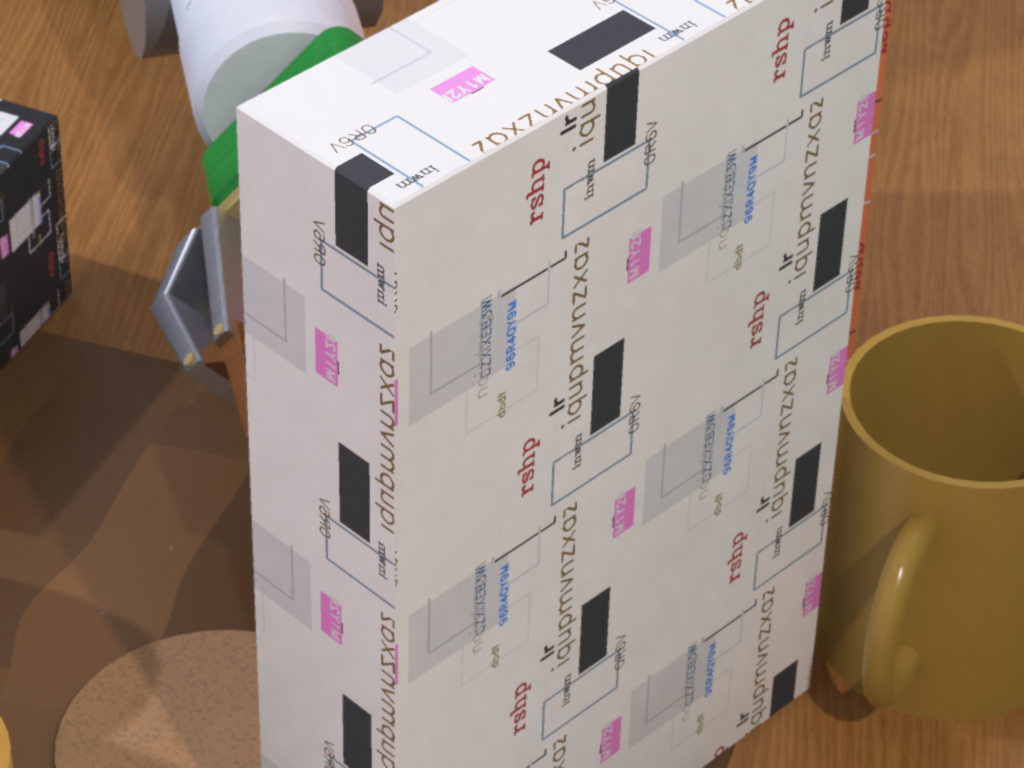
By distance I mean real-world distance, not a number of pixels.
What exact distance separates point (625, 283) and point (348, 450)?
8.8 cm

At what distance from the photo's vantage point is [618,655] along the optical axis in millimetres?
978

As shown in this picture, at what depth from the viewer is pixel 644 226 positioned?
2.875 feet

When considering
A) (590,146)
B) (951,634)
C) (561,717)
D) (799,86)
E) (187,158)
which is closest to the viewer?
(590,146)

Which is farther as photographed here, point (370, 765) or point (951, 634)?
point (951, 634)

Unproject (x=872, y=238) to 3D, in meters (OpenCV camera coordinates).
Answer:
(0.137, -0.055, 1.268)

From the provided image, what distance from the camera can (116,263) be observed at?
1.246 metres

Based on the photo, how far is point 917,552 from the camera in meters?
1.007

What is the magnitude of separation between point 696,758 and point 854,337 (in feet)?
0.628

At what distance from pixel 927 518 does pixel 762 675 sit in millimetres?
78

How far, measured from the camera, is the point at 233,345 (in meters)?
1.075

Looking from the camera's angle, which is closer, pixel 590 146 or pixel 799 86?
pixel 590 146

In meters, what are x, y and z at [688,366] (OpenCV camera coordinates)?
(0.049, -0.005, 0.927)

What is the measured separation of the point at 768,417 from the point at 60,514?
0.931 feet

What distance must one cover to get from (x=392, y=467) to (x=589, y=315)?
0.234 feet

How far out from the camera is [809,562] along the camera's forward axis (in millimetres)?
1038

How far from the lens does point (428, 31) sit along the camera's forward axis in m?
0.850

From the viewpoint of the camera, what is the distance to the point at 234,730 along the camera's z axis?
1.055 m

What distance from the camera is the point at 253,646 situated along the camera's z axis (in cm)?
108.5

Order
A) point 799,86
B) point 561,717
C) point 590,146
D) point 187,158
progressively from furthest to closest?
point 187,158, point 561,717, point 799,86, point 590,146

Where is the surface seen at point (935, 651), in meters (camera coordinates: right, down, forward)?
(0.134, 0.085, 1.053)

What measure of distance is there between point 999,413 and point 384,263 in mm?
343
